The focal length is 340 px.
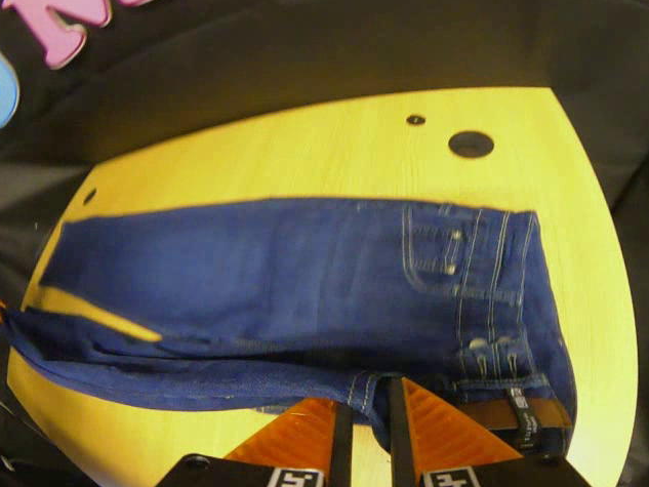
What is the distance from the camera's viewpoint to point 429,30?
30.4 cm

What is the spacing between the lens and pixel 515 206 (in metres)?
0.290

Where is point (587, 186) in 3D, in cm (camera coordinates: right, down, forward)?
(28.1, -7.1, 26.5)

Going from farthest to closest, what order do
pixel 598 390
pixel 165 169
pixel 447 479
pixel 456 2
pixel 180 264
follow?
1. pixel 165 169
2. pixel 180 264
3. pixel 456 2
4. pixel 598 390
5. pixel 447 479

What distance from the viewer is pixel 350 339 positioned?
0.271 meters

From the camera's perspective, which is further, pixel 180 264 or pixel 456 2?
pixel 180 264

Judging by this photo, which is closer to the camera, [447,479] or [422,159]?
[447,479]

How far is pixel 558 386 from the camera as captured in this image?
18.0 cm

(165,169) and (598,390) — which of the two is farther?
(165,169)

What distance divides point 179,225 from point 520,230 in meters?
0.429

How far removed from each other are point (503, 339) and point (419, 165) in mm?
241

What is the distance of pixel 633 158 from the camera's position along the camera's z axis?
360mm

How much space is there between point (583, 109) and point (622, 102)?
7.1cm

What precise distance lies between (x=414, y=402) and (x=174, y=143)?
69.7 cm

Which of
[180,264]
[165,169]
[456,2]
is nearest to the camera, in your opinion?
[456,2]

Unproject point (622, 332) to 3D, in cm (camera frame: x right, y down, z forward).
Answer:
(25.4, 9.0, 18.5)

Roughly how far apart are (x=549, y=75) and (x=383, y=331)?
42.7cm

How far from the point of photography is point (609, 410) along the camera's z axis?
0.513ft

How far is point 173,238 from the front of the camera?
0.431 metres

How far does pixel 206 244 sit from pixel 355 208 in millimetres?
194

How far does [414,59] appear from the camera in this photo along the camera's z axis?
0.361m

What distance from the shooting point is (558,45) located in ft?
0.838

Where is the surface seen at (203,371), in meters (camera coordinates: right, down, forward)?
(-0.121, 0.140, 0.283)
